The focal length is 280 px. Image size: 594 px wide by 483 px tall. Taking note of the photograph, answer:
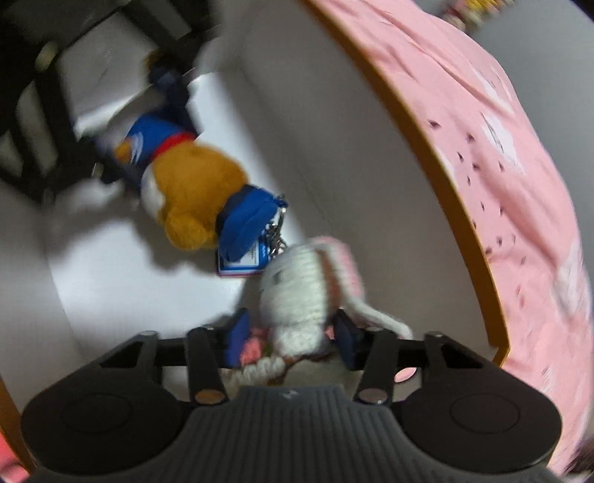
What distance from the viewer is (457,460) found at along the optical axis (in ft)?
0.107

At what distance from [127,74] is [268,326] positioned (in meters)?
0.208

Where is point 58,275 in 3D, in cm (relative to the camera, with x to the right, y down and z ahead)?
(-16.3, 1.7, 14.2)

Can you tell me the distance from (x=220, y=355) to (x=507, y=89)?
113.7 cm

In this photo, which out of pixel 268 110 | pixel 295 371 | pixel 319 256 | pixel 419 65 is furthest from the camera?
pixel 419 65

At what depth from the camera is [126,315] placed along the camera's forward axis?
0.157m

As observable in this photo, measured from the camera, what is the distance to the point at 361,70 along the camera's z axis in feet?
0.405

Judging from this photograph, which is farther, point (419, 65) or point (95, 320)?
point (419, 65)

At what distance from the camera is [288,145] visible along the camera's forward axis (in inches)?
8.39

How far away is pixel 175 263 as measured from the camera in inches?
6.91

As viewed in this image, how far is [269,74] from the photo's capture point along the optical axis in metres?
0.186

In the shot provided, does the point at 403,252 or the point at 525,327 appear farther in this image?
the point at 525,327

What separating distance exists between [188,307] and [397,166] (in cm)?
15.5

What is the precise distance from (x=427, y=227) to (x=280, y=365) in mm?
105

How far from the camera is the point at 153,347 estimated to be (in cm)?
7.8

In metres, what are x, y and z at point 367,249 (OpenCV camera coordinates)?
(0.053, 0.000, 0.194)

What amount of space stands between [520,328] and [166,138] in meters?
0.392

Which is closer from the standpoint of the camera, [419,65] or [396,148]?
[396,148]

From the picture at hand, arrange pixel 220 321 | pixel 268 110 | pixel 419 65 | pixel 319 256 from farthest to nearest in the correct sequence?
1. pixel 419 65
2. pixel 268 110
3. pixel 220 321
4. pixel 319 256

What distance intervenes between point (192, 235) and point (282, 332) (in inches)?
2.56

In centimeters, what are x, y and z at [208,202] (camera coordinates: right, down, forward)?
(-4.3, -2.4, 13.4)

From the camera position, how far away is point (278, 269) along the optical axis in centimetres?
15.0

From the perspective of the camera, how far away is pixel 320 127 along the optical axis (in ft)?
0.570
